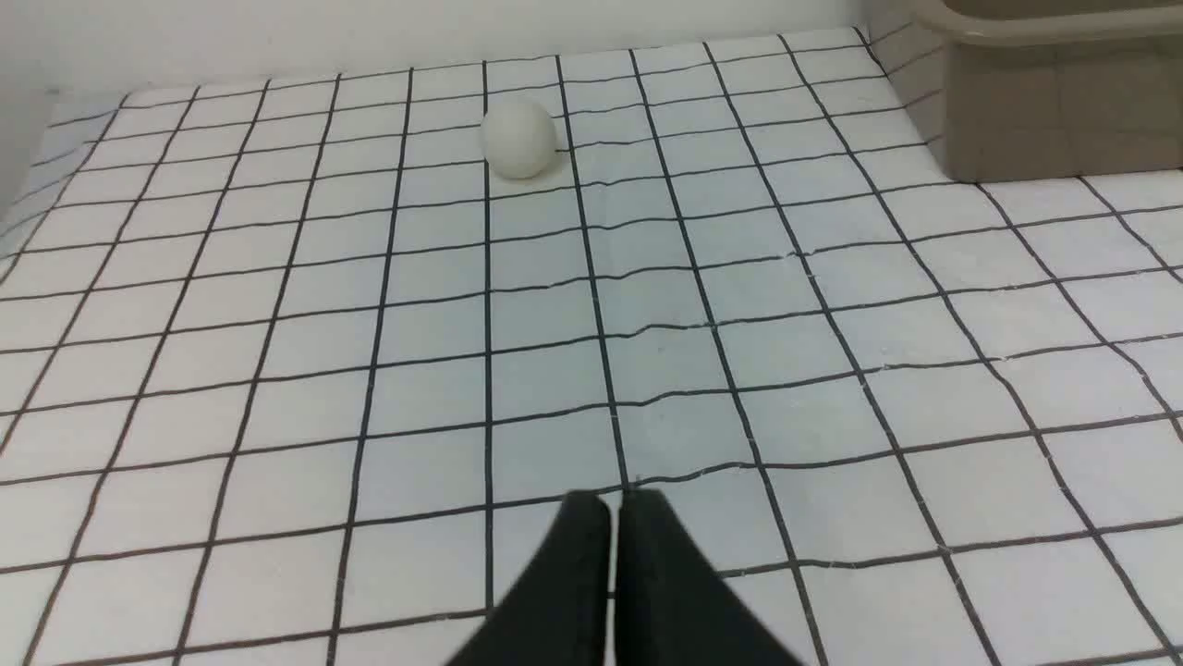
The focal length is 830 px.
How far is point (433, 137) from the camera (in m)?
0.477
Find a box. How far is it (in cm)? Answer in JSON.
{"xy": [1044, 121], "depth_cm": 36.2}
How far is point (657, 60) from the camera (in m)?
0.528
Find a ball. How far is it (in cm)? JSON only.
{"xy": [519, 138], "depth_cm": 42.3}
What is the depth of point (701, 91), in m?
0.494
